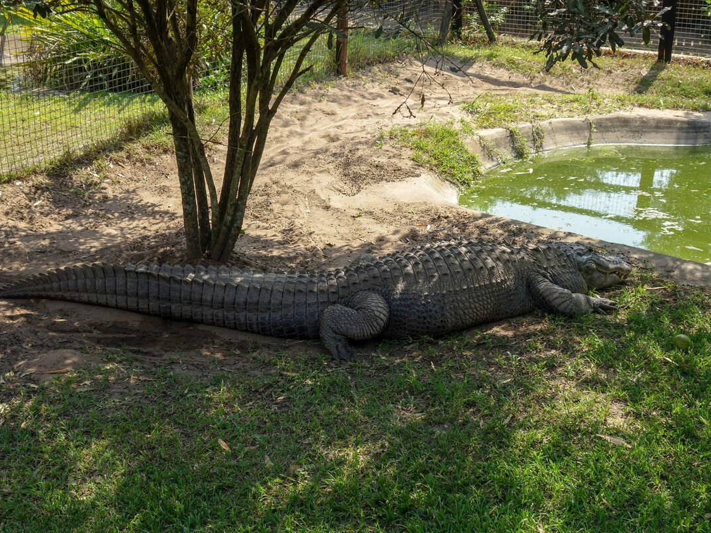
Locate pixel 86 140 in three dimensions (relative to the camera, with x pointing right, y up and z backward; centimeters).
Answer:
(-322, 150, -801)

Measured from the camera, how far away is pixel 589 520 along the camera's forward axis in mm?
3159

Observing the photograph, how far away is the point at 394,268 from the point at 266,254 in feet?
5.29

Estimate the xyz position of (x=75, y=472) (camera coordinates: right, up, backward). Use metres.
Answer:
(-1.40, -1.03, -3.35)

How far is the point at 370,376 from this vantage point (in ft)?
14.3

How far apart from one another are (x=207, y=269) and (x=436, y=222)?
2852 mm

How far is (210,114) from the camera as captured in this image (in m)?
9.03

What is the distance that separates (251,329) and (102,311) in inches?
44.0

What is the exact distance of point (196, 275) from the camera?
4885 millimetres

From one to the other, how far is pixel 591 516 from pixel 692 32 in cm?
1385

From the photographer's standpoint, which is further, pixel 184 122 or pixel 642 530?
pixel 184 122

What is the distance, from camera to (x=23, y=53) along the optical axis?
8081mm

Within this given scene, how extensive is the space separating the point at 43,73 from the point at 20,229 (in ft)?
14.7

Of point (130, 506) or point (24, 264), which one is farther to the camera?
point (24, 264)

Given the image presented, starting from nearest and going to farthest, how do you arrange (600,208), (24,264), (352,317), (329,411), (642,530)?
(642,530)
(329,411)
(352,317)
(24,264)
(600,208)

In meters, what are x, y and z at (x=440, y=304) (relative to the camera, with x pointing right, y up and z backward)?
(0.62, -0.28, -4.92)

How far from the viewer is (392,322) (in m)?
4.87

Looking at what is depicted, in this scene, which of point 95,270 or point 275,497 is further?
point 95,270

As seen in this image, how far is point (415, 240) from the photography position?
21.7ft

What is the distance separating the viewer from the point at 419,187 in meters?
7.92

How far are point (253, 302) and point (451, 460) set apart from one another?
1.92 m

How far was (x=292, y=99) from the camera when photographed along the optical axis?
1026 cm

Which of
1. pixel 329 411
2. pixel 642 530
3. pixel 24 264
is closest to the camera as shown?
pixel 642 530
